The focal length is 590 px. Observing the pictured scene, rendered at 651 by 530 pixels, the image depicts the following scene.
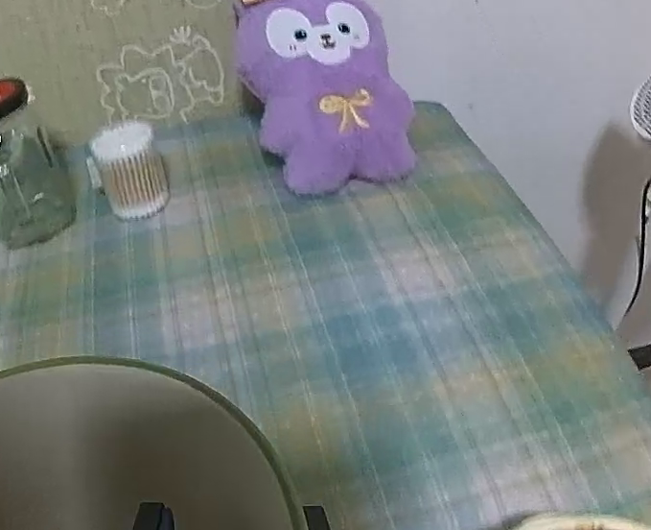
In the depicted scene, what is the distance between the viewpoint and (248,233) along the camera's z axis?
0.480m

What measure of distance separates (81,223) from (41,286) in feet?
0.268

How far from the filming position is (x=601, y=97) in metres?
0.712

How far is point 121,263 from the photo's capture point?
46.1cm

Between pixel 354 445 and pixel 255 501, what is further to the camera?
pixel 354 445

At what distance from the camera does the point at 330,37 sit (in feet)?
1.585

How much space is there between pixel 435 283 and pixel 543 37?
15.58 inches

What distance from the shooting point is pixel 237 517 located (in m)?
0.108

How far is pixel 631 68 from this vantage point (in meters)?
0.688

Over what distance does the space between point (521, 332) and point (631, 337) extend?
3.059 ft

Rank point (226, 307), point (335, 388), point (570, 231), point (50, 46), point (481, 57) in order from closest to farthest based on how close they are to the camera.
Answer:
point (335, 388) < point (226, 307) < point (50, 46) < point (481, 57) < point (570, 231)

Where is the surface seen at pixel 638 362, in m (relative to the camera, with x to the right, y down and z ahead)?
(0.735, 0.189, 1.229)

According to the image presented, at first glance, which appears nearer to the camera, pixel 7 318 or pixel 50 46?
pixel 7 318

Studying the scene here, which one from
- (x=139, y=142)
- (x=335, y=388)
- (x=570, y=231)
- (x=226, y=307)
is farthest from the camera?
(x=570, y=231)

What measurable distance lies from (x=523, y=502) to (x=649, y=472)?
92 millimetres

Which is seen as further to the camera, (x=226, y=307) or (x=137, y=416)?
(x=226, y=307)

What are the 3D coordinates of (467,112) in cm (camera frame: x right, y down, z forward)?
(17.3, -18.6, 68.6)

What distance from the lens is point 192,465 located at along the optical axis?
4.64 inches

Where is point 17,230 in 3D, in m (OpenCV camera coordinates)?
(-0.266, -0.038, 0.470)

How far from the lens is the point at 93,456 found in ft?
0.421

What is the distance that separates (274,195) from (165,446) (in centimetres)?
41.0

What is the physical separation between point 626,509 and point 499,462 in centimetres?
8.7

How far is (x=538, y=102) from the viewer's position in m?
0.698
